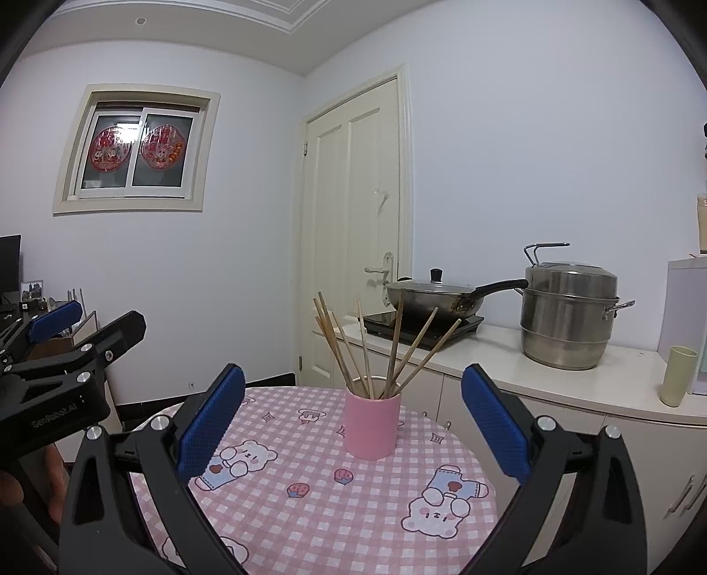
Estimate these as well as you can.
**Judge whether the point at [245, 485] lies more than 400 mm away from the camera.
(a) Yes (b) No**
(b) No

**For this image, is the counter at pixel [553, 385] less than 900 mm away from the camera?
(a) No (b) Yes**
(b) Yes

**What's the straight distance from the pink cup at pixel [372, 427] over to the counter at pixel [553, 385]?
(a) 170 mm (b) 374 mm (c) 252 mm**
(b) 374 mm

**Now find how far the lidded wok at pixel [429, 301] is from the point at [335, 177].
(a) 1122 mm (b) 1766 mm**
(a) 1122 mm

